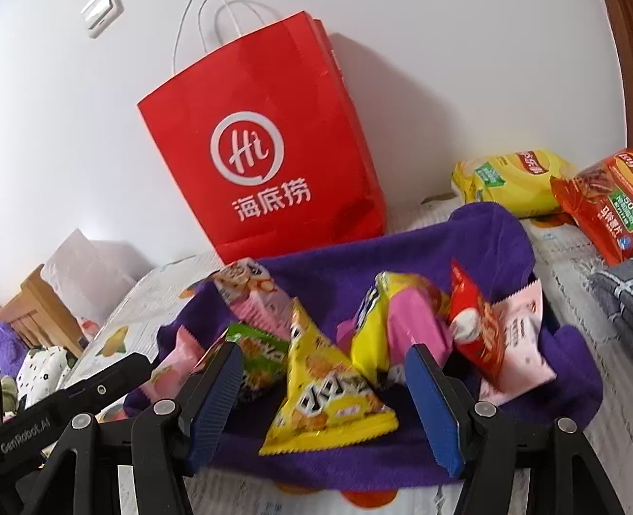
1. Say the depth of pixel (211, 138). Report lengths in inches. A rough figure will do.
roughly 12 inches
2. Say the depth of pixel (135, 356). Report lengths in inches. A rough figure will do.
roughly 6 inches
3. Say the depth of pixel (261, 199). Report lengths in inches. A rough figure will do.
roughly 13 inches
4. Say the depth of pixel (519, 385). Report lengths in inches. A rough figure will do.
roughly 5 inches
